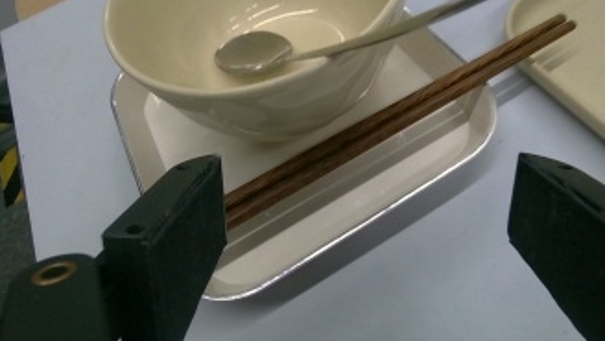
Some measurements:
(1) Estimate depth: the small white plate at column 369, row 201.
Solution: 6.6 in
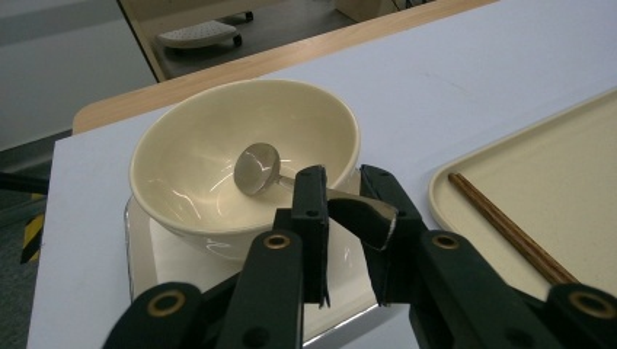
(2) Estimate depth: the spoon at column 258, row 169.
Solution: 8.4 in
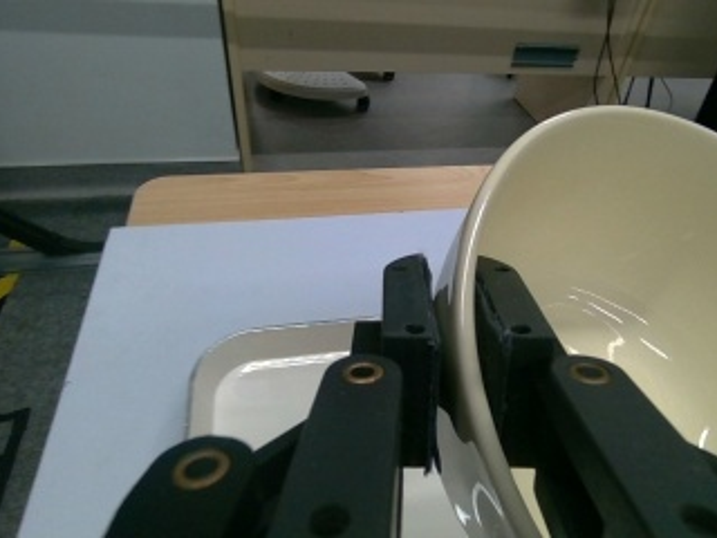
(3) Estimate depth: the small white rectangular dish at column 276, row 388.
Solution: 9.9 in
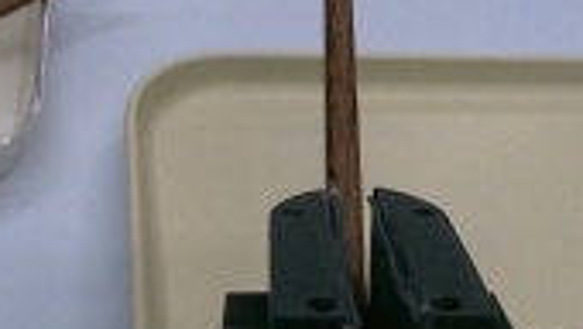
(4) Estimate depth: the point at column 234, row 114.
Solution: 9.4 in
